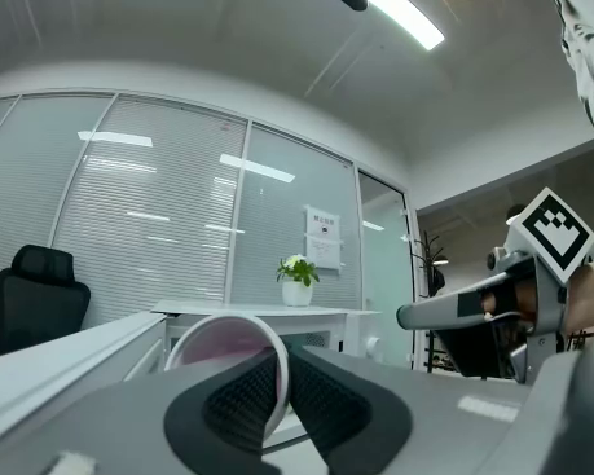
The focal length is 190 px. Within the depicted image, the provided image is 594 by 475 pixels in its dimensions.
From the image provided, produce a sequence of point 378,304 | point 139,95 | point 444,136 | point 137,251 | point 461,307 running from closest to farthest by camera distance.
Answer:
point 461,307, point 137,251, point 139,95, point 378,304, point 444,136

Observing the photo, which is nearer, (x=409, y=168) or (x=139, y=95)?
(x=139, y=95)

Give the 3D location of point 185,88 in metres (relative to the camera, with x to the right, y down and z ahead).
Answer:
(-0.859, -1.211, 1.216)

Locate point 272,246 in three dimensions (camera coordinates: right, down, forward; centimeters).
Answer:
(-16.4, 5.9, 128.5)

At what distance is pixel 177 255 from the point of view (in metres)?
0.971

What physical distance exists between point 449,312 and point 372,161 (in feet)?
7.837

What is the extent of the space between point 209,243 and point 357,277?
1.214m

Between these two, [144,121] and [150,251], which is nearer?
[150,251]

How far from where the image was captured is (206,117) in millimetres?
1272

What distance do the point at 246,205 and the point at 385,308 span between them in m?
1.625

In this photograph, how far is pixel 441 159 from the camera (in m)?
2.156

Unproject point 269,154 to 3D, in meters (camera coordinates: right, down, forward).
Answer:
(-0.207, -0.653, 1.467)

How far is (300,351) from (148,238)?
3.786 ft

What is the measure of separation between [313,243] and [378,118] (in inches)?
90.98

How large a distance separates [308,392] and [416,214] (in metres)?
2.839

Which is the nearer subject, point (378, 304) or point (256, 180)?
point (256, 180)

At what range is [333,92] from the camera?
205.4cm

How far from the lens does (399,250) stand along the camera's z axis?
6.981ft

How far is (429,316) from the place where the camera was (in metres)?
0.145

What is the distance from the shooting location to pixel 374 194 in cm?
212.3

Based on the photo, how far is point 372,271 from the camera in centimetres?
180.3

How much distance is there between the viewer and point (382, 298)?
1806 millimetres

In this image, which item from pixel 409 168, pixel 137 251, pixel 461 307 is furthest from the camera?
pixel 409 168
